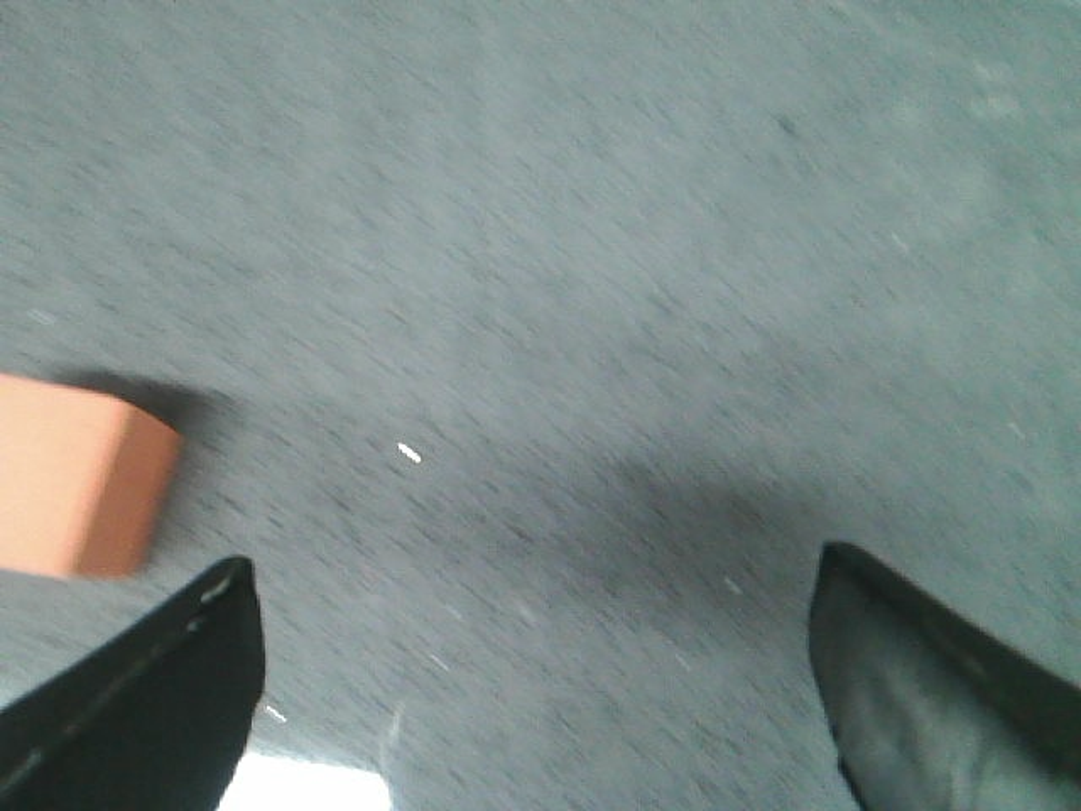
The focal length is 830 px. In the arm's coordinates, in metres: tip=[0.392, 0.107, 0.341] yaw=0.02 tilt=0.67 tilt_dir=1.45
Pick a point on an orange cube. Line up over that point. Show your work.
Orange cube: pixel (88, 460)
Where the gripper would land: (491, 634)
Error right in the picture: about -0.132 m
Error up in the picture: about 0.055 m
Picture right, in the arm's axes = (cos(yaw), sin(yaw)) = (cos(0.02), sin(0.02)) = (1.000, 0.020)
Picture up, in the arm's axes = (-sin(yaw), cos(yaw)) = (-0.020, 1.000)
Move = error right * picture right + error up * picture up = -0.132 * (1.000, 0.020) + 0.055 * (-0.020, 1.000) = (-0.133, 0.052) m
Goal = tip + move = (0.392, 0.107) + (-0.133, 0.052) = (0.259, 0.159) m
Length of the move = sqrt((-0.133)^2 + 0.052^2) = 0.143 m
Already lined up (within 0.02 m)? 0.143 >= 0.02, so no
